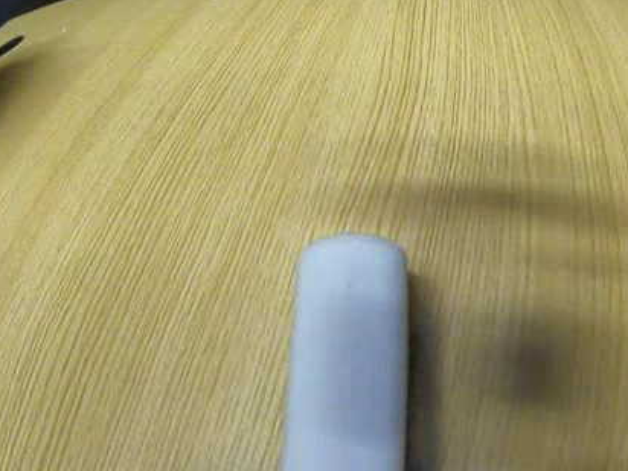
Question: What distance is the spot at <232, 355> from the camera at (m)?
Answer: Estimated at 0.181 m.

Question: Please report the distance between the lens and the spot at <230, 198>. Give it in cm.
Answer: The depth is 22.7 cm.

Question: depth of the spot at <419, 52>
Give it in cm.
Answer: Around 26.9 cm.

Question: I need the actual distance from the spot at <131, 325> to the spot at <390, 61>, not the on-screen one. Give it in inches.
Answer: Around 8.4 in, point to point.

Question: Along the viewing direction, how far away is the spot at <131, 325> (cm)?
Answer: Around 19.8 cm.

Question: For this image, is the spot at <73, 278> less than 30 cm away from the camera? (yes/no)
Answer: yes

